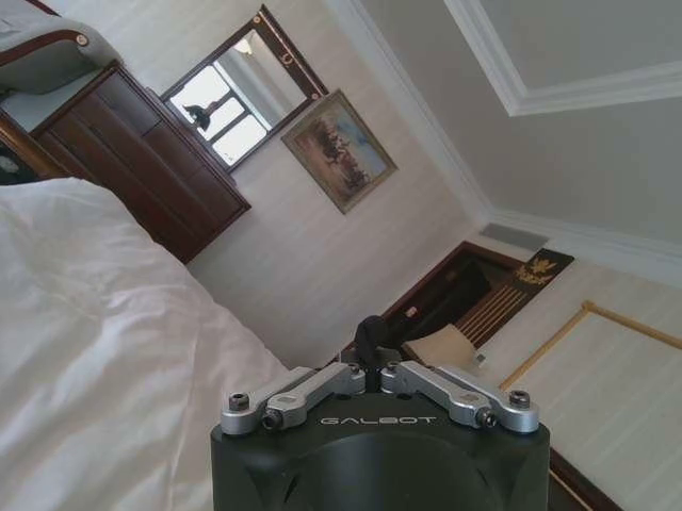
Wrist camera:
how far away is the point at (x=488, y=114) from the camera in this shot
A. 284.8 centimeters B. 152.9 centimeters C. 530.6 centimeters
A.
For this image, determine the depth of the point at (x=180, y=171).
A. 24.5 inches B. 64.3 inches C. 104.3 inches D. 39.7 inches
C.
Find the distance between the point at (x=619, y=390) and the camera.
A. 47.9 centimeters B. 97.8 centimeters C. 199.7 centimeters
C.
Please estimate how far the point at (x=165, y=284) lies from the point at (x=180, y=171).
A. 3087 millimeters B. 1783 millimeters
B.
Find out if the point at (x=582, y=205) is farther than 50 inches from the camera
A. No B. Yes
B.
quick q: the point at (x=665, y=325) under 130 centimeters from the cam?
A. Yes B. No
B.
